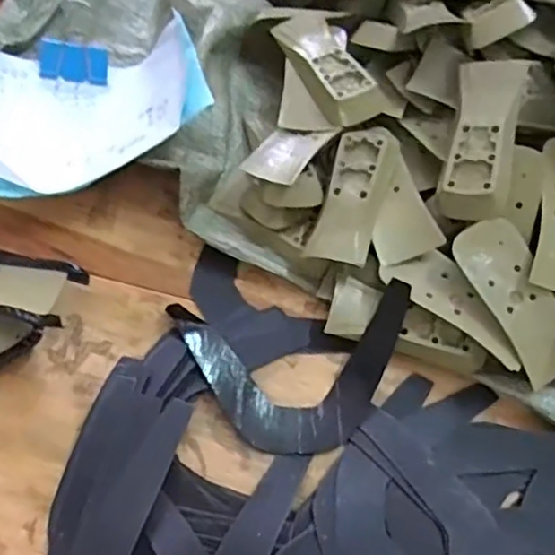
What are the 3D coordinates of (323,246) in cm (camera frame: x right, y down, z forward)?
(3.0, -2.0, 42.0)

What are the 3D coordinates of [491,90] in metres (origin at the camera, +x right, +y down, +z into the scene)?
(0.141, -0.123, 0.425)

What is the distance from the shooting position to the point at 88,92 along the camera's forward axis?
0.50 m

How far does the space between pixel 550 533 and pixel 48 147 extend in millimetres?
422

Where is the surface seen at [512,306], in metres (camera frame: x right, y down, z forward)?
(0.149, 0.018, 0.403)

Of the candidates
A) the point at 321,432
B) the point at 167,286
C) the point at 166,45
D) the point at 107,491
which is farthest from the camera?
the point at 166,45

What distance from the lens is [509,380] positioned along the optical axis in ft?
1.33

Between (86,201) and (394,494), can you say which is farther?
(86,201)

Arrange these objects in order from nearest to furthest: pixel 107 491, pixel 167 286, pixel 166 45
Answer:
1. pixel 107 491
2. pixel 167 286
3. pixel 166 45

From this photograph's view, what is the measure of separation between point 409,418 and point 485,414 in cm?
5.3

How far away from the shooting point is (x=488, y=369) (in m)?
0.41

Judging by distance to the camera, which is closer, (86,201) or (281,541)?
(281,541)

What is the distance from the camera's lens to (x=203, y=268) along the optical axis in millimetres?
448

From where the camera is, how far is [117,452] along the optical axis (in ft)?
1.20

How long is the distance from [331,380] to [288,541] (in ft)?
0.35

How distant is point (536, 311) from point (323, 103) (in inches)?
7.99

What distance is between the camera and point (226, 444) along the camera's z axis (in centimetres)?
39.4

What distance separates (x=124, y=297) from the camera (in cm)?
43.2

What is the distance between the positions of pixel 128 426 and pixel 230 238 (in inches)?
5.73

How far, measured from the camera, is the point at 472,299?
40.8 cm

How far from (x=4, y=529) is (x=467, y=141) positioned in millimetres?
375

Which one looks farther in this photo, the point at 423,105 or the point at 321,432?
the point at 423,105

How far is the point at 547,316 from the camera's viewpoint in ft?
1.32
